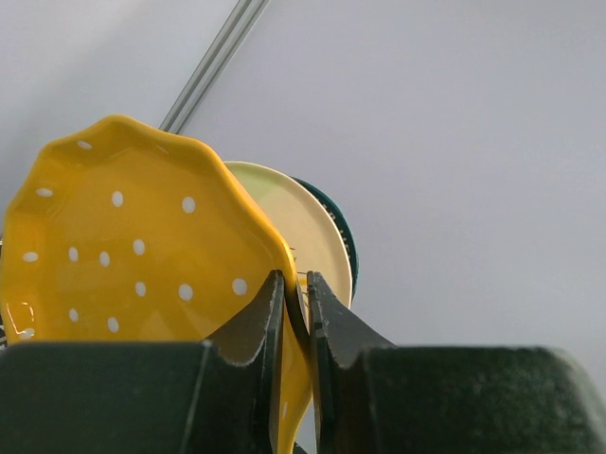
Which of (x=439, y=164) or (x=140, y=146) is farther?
(x=439, y=164)

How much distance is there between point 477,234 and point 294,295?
22.66 inches

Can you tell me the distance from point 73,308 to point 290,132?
53.6 centimetres

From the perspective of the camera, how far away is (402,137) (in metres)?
0.63

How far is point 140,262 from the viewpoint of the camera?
0.19m

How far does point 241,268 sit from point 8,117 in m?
0.47

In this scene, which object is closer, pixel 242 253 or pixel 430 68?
pixel 242 253

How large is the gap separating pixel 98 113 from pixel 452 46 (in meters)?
0.57

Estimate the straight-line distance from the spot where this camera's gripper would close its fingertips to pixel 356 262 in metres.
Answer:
0.25

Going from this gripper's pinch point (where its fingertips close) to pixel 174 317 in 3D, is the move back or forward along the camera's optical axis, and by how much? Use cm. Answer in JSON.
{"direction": "forward", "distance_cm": 2.8}

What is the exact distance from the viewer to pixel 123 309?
18.9 centimetres

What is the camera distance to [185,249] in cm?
17.6

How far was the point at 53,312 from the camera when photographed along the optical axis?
0.681ft

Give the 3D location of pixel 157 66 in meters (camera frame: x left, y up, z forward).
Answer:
(0.238, 0.266, 0.592)

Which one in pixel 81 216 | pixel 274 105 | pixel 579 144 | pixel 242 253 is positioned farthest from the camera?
pixel 274 105

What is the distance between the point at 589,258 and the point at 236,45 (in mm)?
704

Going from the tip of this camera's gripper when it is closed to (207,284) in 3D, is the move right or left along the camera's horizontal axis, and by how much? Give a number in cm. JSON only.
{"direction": "left", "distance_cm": 4.3}

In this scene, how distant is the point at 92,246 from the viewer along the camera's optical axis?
200 millimetres

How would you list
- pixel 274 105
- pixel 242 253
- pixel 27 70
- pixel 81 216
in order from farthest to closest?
pixel 274 105 > pixel 27 70 > pixel 81 216 > pixel 242 253

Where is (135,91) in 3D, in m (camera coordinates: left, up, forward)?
(0.273, 0.226, 0.593)

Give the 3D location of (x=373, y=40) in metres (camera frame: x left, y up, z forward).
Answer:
(-0.117, 0.322, 0.619)

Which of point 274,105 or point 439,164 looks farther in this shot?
point 274,105

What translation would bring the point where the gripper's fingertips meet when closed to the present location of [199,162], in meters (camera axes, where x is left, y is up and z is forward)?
(0.047, 0.051, 0.021)

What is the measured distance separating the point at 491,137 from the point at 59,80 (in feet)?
2.07

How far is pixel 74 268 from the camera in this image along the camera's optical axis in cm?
20.5

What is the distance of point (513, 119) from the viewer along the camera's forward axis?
581mm

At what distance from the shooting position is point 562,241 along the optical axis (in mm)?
592
